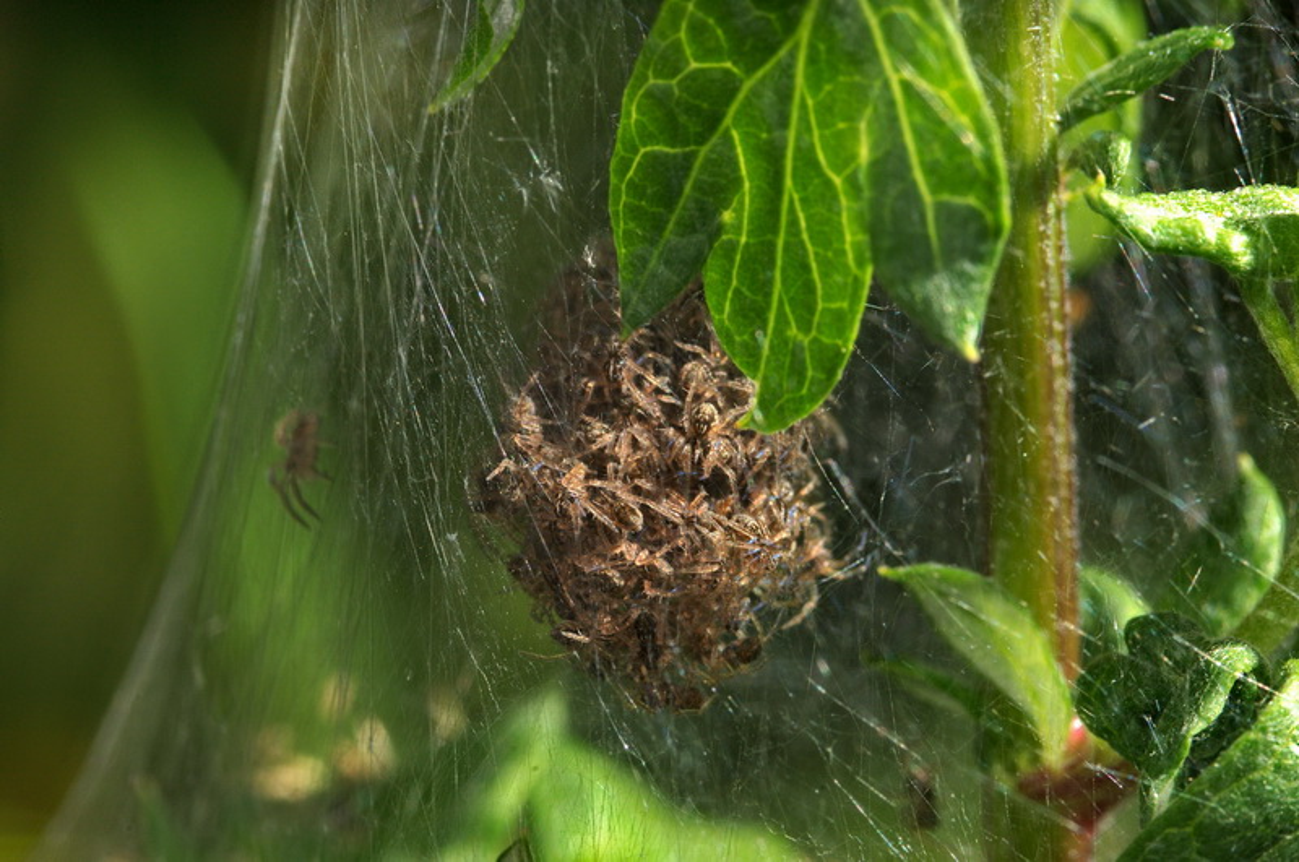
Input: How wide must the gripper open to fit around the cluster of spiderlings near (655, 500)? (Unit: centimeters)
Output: 2.0 cm
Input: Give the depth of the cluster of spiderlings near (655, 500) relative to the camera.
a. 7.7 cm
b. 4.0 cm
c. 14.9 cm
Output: a. 7.7 cm
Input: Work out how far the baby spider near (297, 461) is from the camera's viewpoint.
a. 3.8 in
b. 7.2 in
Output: a. 3.8 in
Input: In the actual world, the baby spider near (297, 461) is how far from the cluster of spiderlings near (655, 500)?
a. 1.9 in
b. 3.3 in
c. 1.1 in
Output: c. 1.1 in
